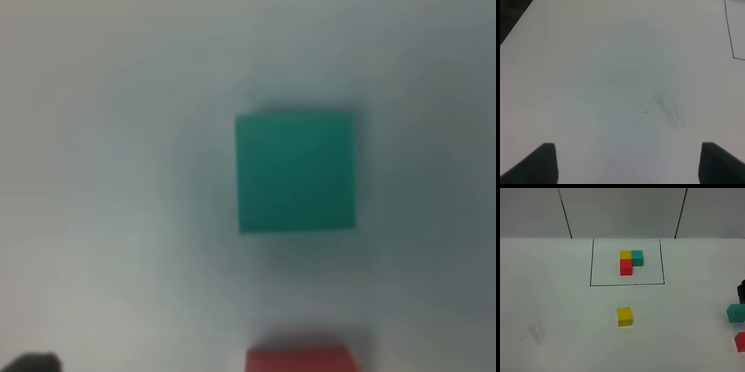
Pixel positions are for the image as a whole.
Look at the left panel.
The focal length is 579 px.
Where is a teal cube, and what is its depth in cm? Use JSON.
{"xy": [295, 172], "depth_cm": 22.6}
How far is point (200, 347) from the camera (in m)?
0.27
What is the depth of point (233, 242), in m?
0.26
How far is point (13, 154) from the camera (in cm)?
25.7
